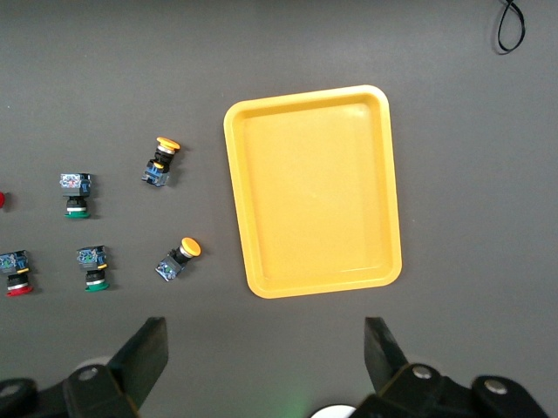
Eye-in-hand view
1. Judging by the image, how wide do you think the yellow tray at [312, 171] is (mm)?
265 millimeters
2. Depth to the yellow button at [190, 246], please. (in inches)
22.8 inches
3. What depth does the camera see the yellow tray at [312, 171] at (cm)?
57.8 centimeters
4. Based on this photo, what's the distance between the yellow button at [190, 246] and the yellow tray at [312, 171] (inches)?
9.6 inches
